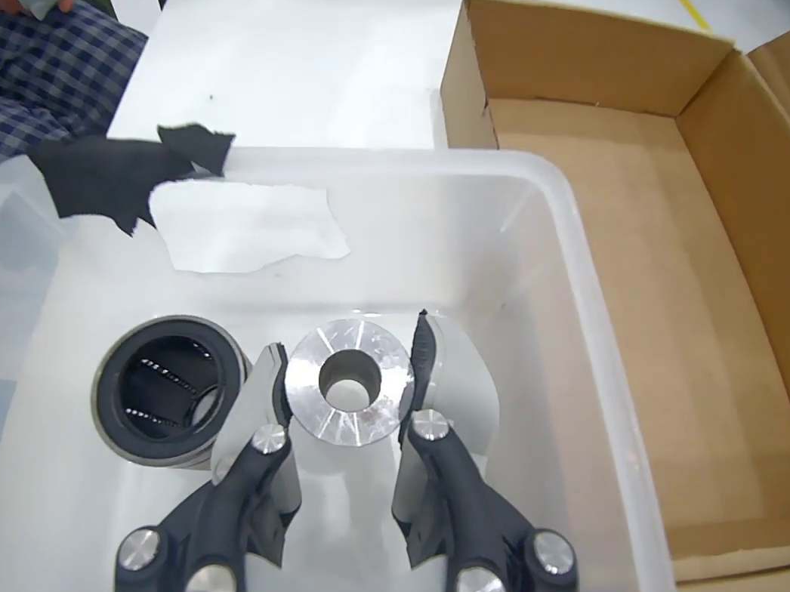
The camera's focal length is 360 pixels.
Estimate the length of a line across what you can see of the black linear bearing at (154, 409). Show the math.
Physical size ≈ 5.1 cm
Edge pixels: (130, 461), (199, 317)
Size in the image = √((199 - 130)² + (461 - 317)²) = 160 px
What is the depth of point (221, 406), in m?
0.115
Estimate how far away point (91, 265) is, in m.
0.150
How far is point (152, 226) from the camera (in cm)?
13.7
